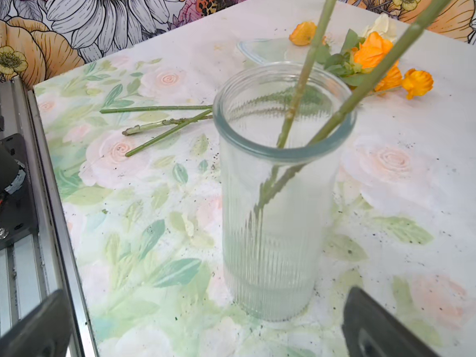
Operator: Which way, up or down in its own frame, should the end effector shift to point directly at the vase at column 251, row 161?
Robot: up
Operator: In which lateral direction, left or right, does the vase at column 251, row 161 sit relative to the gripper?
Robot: right
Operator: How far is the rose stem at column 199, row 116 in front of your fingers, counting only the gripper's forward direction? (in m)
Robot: 0.344 meters
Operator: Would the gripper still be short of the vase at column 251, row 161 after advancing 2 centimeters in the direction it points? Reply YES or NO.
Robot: YES
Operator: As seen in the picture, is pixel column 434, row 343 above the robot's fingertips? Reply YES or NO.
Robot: NO
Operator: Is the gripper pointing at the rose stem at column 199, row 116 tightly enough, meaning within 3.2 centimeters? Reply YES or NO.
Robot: NO
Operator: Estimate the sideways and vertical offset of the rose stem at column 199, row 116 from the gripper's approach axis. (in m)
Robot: 0.007 meters to the left, 0.070 meters down
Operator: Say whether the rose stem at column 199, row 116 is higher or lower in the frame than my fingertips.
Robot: higher
